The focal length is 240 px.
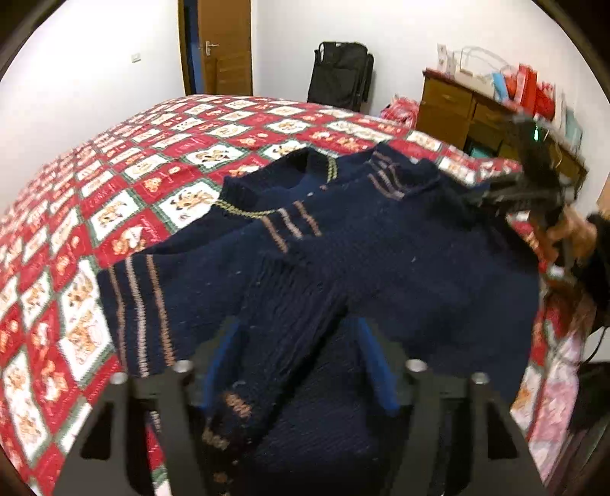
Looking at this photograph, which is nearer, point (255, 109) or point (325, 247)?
point (325, 247)

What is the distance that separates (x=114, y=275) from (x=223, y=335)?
129 mm

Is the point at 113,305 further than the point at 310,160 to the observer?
No

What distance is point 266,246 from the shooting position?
185 millimetres

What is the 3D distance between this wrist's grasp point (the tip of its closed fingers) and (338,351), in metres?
0.031

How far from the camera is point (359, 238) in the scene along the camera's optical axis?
0.638 ft

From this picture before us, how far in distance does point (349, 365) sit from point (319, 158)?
24.5cm

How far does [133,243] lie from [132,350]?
0.155 meters

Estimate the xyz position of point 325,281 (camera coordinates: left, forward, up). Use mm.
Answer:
(-19, 164, -14)

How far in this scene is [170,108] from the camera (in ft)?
2.111

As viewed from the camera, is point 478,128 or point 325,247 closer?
point 325,247

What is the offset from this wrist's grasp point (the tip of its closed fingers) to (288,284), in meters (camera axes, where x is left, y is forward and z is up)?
(0.006, 0.029, 0.019)

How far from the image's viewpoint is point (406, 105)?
1.215 m

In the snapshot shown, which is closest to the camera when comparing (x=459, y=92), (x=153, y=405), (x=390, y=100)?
(x=153, y=405)

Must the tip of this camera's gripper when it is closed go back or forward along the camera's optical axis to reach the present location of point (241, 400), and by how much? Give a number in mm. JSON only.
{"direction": "back", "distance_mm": 28}

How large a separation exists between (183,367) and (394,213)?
0.726 feet

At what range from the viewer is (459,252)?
18.9cm

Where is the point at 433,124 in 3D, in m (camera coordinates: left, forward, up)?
(-0.795, 1.029, 0.797)

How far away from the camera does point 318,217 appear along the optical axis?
21.0 cm

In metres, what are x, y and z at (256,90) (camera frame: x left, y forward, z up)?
(0.496, 2.184, 2.001)

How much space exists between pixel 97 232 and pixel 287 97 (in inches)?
97.86

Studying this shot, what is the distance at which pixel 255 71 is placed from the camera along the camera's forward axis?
78.53 inches

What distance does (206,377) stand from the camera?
6.8 cm

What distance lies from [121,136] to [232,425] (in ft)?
2.887

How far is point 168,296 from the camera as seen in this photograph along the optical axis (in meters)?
0.145

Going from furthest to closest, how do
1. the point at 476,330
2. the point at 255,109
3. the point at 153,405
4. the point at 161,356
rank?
the point at 255,109, the point at 476,330, the point at 161,356, the point at 153,405

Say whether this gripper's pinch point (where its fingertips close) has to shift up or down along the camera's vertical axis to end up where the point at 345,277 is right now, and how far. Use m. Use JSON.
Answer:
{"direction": "up", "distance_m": 0.023}
